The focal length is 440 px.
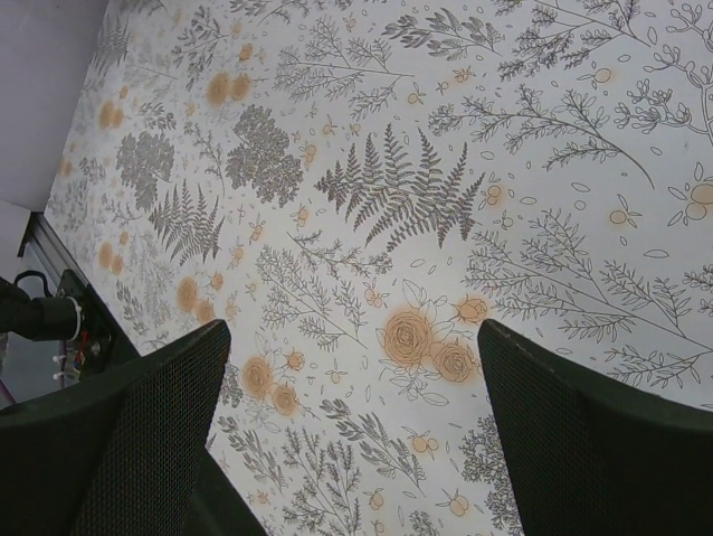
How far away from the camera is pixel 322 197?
0.396 meters

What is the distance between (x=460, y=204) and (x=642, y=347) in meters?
0.145

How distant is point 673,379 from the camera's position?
9.30 inches

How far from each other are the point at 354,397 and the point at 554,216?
20.4 centimetres

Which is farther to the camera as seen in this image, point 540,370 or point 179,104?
point 179,104

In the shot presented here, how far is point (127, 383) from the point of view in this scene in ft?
0.292

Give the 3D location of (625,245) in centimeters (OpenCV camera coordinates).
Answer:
(15.8, -1.3, 25.5)

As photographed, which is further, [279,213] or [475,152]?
[279,213]

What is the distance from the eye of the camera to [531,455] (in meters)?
0.104

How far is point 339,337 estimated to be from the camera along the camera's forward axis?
371mm

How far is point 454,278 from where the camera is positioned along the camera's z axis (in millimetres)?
316

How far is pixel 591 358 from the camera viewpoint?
260 millimetres

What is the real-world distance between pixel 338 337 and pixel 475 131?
0.640ft

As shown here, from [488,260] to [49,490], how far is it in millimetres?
278

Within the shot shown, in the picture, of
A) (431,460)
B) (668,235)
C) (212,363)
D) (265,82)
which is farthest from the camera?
(265,82)

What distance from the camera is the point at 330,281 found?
15.05 inches

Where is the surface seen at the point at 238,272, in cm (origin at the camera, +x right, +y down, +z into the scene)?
(-12.2, 0.5, 45.4)

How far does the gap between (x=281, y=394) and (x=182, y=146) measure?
1.080ft

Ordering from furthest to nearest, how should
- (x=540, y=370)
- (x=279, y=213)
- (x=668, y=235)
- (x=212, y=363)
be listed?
(x=279, y=213)
(x=668, y=235)
(x=212, y=363)
(x=540, y=370)

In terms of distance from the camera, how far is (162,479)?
99 millimetres

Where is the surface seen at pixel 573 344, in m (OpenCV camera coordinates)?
(0.133, 0.047, 0.267)

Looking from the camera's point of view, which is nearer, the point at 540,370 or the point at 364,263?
the point at 540,370

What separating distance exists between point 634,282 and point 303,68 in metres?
0.340
